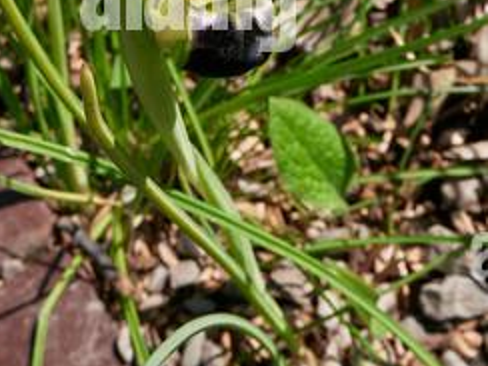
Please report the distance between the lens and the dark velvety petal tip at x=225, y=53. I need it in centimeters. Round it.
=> 34 cm
